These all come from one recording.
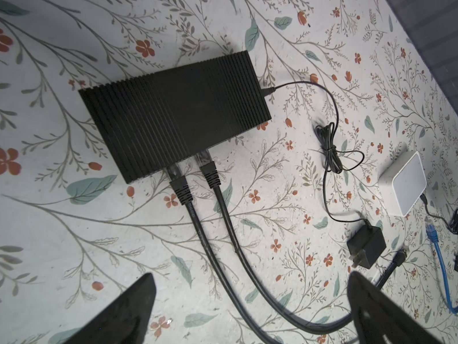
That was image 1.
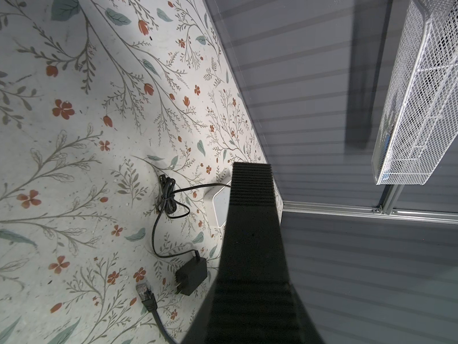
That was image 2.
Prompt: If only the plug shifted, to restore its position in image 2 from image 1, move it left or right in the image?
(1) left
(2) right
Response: 1

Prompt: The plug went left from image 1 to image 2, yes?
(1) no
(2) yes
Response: 2

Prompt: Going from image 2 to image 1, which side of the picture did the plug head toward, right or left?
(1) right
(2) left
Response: 1

